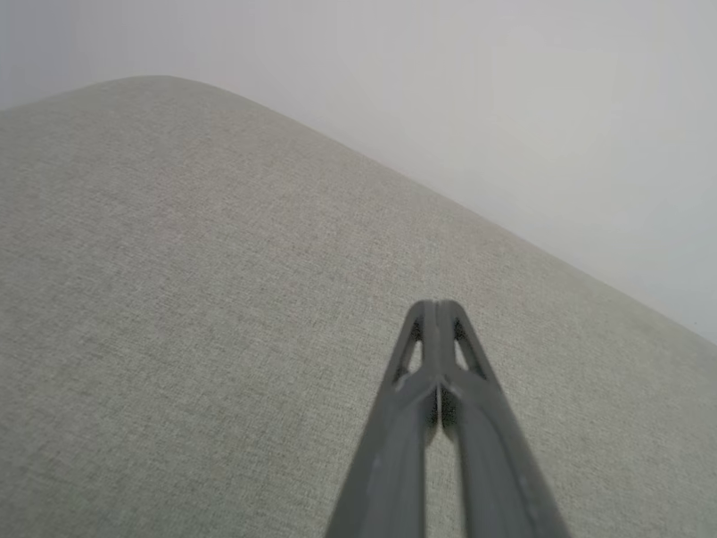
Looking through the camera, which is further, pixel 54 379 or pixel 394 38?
pixel 394 38

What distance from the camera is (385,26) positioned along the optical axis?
55.0cm

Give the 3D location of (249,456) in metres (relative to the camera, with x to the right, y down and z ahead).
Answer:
(-0.045, 0.078, 0.200)

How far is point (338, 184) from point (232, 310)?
0.182m

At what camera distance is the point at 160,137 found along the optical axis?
0.364 meters

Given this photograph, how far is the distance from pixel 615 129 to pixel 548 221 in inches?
6.45

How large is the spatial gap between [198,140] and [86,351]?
0.721ft

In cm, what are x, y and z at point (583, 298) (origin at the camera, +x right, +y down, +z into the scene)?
(21.8, 2.9, 40.3)

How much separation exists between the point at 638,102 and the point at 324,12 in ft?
1.402

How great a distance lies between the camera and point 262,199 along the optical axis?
1.102 feet

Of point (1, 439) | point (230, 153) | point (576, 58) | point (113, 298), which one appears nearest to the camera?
point (1, 439)

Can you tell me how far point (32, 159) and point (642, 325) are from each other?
519 mm

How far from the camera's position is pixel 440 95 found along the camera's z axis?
1.901 ft

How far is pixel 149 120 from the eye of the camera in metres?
0.385

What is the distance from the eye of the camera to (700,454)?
0.943 feet

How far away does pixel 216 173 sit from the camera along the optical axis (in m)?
0.345

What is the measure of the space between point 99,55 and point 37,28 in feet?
0.316

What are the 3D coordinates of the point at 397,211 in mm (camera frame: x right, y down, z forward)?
(34, -54, 396)

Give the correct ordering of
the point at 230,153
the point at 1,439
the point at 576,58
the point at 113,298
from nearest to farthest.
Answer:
the point at 1,439 → the point at 113,298 → the point at 230,153 → the point at 576,58

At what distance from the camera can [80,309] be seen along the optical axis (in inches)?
8.86

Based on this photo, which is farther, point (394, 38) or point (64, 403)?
point (394, 38)

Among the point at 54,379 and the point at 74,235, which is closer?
the point at 54,379

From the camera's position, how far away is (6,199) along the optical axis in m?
0.266
